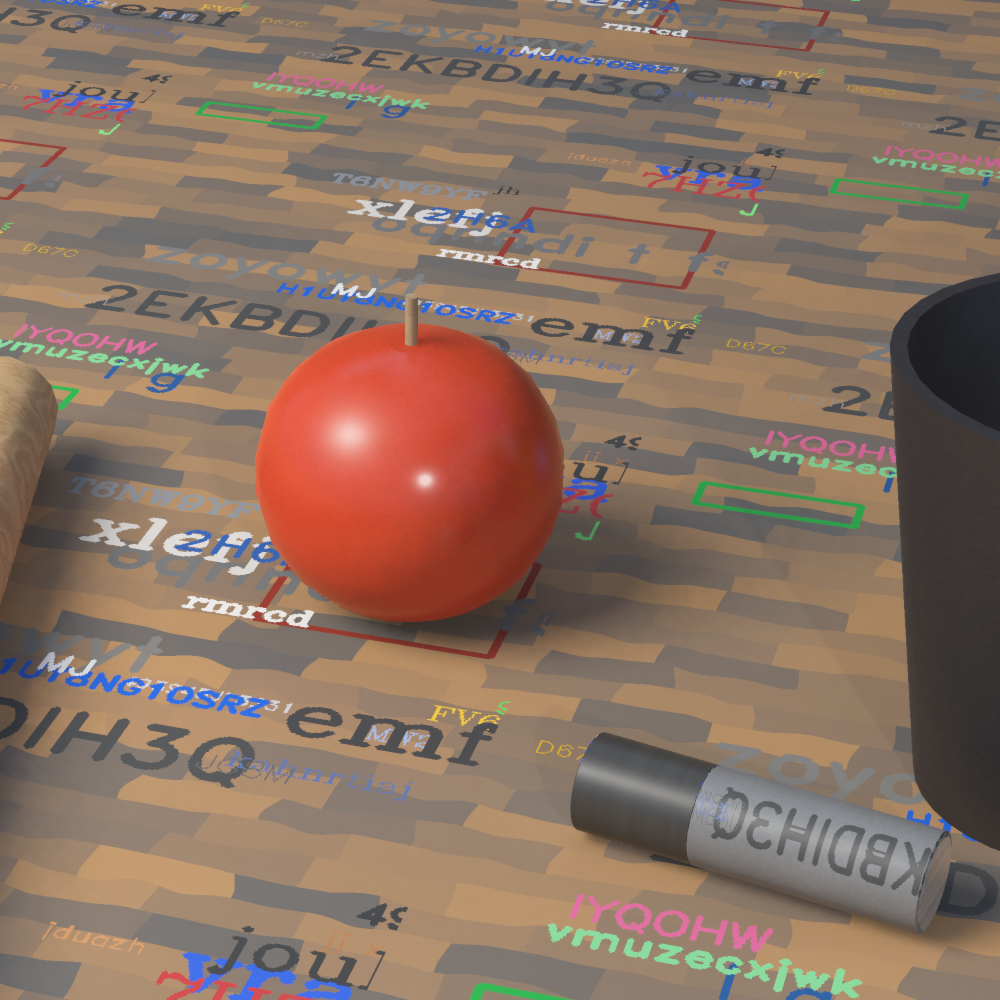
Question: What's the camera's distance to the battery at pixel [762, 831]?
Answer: I'd say 0.491 m.

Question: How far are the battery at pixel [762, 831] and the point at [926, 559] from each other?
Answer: roughly 0.055 m

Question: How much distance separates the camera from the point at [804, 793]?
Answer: The point at [804, 793] sits about 0.495 m away.

